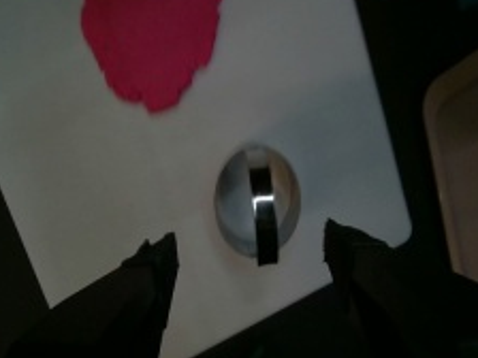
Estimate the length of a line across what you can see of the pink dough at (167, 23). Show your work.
Physical size ≈ 9.0 cm
Endpoints: (81, 15), (215, 28)
Apparent size = √((215 − 81)² + (28 − 15)²) = 135 px
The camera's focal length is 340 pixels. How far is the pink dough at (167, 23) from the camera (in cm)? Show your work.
Distance = focal length × physical size ÷ apparent size = 340 × 9.0 ÷ 135 = 22.7 cm
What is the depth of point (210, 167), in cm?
24.1
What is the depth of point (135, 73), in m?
0.229
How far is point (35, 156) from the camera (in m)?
0.233
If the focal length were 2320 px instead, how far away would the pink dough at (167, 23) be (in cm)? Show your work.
Distance = focal length × physical size ÷ apparent size = 2320 × 9.0 ÷ 135 = 154.7 cm
